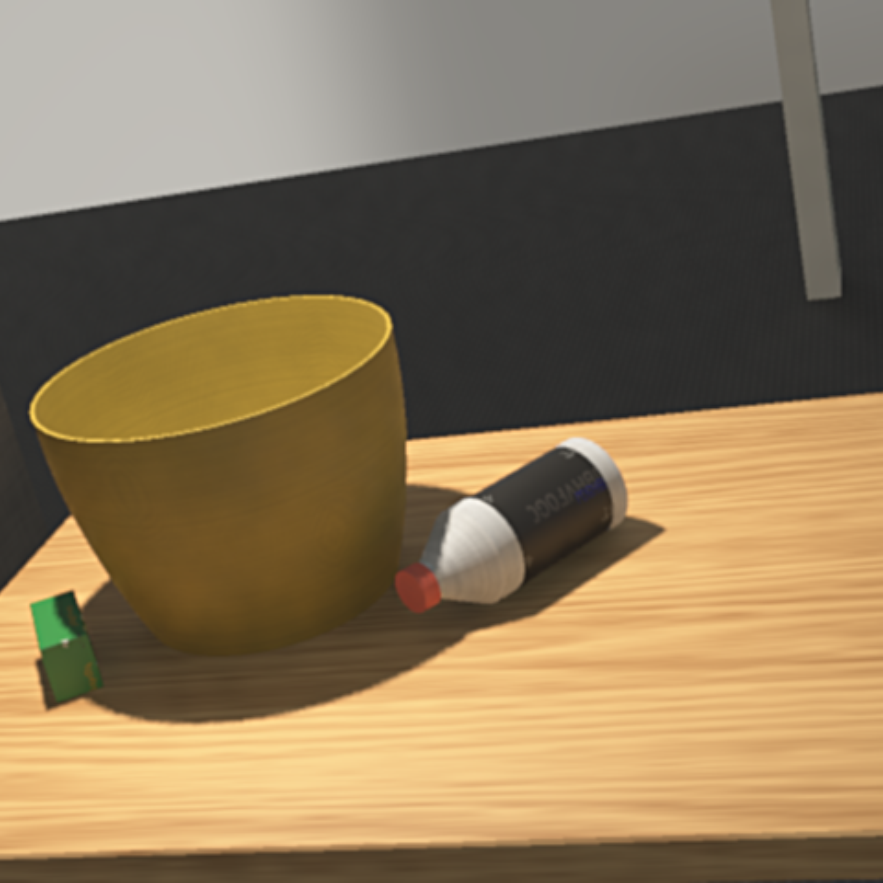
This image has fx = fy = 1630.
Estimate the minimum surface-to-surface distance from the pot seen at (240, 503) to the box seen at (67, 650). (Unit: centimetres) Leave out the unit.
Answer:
2.7
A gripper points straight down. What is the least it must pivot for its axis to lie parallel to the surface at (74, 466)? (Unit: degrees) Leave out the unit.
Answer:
2
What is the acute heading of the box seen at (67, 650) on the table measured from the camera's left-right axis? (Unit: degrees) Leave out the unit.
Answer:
71
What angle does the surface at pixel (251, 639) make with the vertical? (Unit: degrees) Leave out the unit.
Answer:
20
